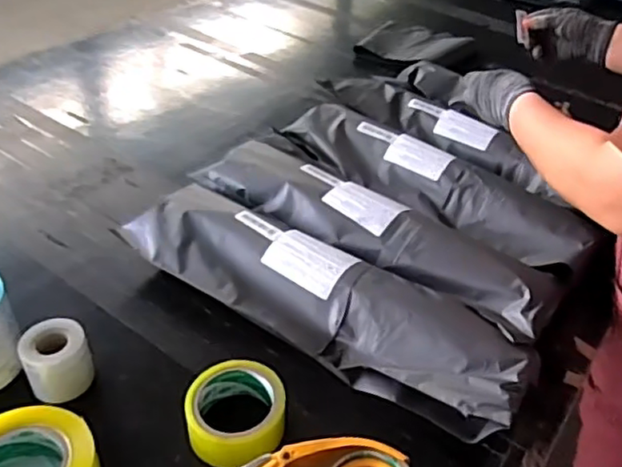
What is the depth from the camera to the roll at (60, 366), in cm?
65.7
